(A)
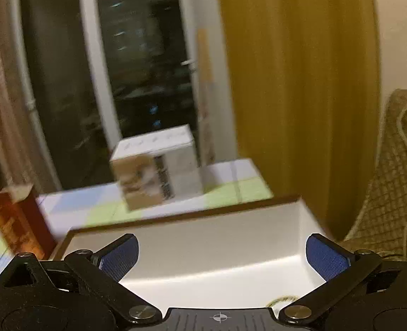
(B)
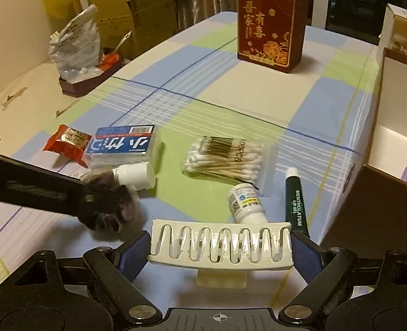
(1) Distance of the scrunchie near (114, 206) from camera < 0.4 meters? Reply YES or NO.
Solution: YES
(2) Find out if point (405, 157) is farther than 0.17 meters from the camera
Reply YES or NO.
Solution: YES
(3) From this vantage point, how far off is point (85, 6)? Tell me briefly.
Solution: In camera coordinates, point (85, 6) has a depth of 1.115 meters.
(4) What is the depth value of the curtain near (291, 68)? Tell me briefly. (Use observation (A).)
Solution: The camera sees the curtain near (291, 68) at a depth of 0.664 meters.
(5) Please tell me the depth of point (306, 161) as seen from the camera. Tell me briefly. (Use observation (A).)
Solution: Point (306, 161) sits 0.783 meters from the camera.
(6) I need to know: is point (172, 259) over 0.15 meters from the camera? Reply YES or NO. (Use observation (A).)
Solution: YES
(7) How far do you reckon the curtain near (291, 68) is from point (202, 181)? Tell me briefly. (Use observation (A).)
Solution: A string stretched from the curtain near (291, 68) to point (202, 181) would measure 0.388 meters.
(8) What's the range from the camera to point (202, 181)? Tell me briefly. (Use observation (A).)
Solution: Point (202, 181) appears at a camera distance of 0.672 meters.
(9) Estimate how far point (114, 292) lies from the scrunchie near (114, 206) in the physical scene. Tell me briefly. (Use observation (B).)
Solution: Straight-line distance, the scrunchie near (114, 206) to point (114, 292): 0.161 meters.
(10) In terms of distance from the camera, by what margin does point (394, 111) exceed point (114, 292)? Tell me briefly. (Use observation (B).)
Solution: Seen from the camera, point (394, 111) lies further off than point (114, 292) by about 0.226 meters.
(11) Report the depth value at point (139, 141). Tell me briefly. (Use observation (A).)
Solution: The camera is separated from point (139, 141) by 0.619 meters.
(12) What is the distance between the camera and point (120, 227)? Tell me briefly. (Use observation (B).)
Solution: Point (120, 227) lies at roughly 0.232 meters from the camera.
